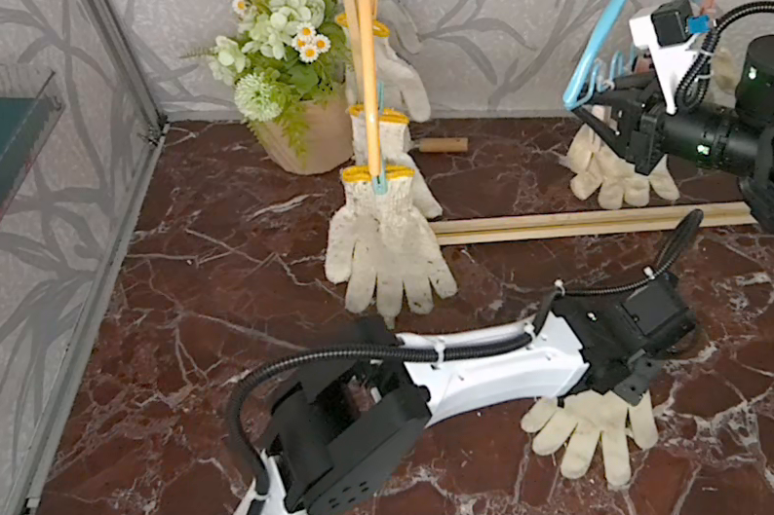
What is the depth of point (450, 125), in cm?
122.8
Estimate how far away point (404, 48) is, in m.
1.030
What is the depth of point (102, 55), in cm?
111.8
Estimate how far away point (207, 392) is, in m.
0.921
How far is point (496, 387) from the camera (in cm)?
56.2
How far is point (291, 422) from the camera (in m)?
0.536
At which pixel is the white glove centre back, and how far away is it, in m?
(388, 10), 0.976 m
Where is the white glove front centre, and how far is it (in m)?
(394, 73), 0.899 m
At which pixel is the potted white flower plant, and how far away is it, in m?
(282, 55), 0.891 m
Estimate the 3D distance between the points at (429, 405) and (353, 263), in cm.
34.7
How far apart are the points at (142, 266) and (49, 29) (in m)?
0.352
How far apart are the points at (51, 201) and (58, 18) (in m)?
0.255
